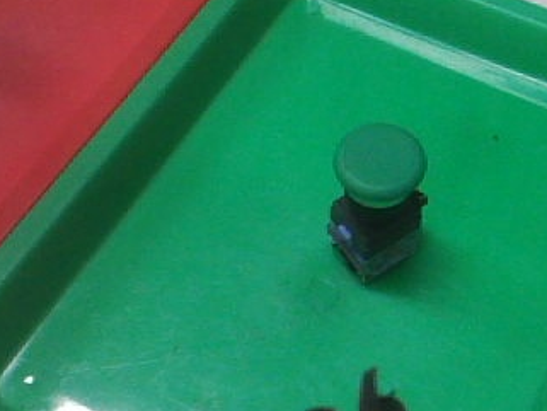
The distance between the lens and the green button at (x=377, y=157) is 34 cm.
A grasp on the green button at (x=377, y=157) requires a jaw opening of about 4 cm.
